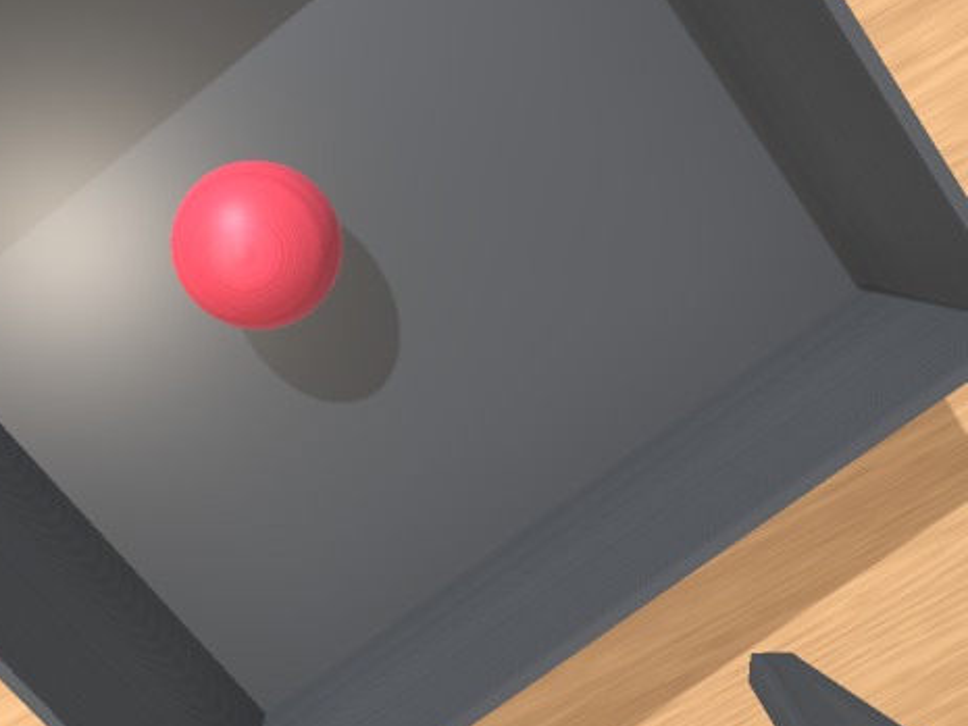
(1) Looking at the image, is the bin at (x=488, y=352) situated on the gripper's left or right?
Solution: Right
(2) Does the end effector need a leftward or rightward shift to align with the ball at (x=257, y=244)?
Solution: Left
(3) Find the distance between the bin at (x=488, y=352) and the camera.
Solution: 0.25 m
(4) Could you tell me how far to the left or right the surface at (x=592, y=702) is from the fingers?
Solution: Right 0.06 m
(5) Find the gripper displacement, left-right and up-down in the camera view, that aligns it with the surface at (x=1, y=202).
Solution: Left 0.11 m; up 0.06 m
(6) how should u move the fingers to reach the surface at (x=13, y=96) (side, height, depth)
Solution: Left 0.10 m; up 0.09 m; forward 0.13 m
